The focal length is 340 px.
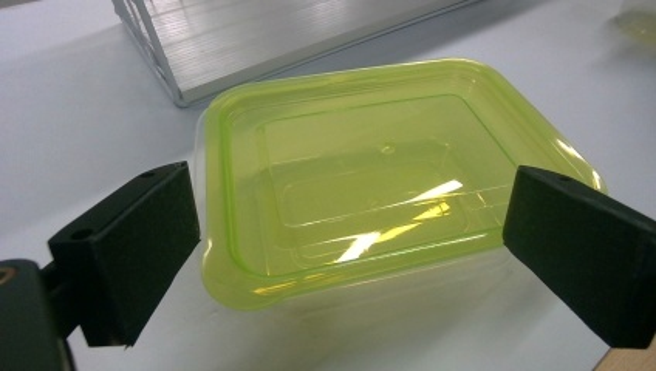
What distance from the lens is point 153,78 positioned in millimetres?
254

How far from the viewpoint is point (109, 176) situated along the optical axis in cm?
19.4

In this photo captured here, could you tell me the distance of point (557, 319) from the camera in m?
0.15

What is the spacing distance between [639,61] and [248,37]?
12.60 inches

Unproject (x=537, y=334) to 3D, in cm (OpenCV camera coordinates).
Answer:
(9.0, 6.4, 14.4)

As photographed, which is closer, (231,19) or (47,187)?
(47,187)

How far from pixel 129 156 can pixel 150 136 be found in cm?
1.9

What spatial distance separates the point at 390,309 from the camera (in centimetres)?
14.9

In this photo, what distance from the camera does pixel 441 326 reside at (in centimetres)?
14.5

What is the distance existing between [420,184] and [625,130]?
15.8cm

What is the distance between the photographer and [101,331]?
64 millimetres

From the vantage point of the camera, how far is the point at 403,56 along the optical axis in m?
0.28

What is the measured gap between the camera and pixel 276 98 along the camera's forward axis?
0.553 feet

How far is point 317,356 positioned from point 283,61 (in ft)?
0.66

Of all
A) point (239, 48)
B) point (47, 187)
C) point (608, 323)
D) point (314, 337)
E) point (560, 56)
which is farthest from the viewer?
point (560, 56)

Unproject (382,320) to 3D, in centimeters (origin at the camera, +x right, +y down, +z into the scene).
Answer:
(2.4, 5.9, 14.6)

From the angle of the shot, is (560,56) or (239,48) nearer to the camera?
(239,48)
